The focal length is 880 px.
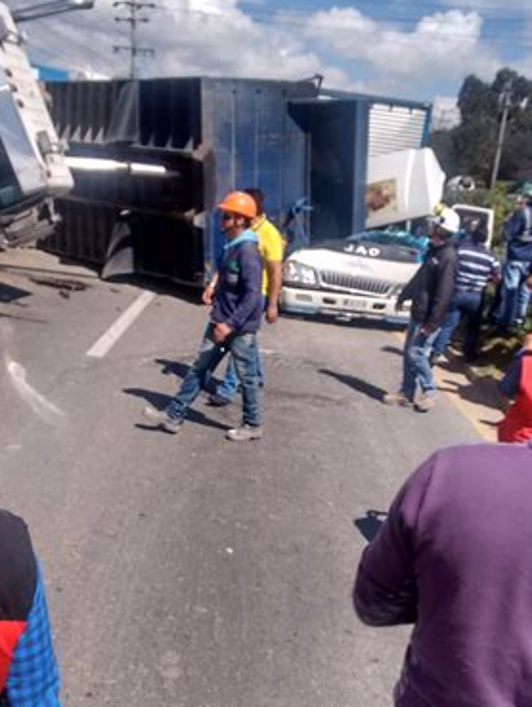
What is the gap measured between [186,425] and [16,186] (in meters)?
3.98

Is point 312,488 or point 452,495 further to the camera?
point 312,488

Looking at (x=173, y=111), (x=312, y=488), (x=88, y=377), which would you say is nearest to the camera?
(x=312, y=488)

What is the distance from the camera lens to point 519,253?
38.7ft

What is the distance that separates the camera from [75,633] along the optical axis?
3933mm

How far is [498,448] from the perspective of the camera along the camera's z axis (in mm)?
1618

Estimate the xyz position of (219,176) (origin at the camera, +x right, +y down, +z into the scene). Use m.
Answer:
(-0.66, -2.47, 12.66)

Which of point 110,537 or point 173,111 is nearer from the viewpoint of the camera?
point 110,537

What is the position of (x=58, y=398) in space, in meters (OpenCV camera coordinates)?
(-1.81, 0.39, 7.61)

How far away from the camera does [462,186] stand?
43.4 m

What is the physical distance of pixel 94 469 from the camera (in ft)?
19.9

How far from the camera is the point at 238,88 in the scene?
510 inches

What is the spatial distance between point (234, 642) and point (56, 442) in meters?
2.95

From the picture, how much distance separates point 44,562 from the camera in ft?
15.0

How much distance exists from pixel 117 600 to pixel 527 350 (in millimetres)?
2319

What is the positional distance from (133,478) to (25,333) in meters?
4.46

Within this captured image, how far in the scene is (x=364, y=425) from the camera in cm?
790

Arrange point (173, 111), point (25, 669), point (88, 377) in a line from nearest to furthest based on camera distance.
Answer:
point (25, 669) → point (88, 377) → point (173, 111)

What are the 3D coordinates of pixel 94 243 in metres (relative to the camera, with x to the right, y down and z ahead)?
(-2.80, -1.78, 14.53)

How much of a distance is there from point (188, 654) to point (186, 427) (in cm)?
351

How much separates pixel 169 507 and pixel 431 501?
410 centimetres

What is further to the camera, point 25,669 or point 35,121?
point 35,121

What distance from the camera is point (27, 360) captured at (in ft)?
28.8
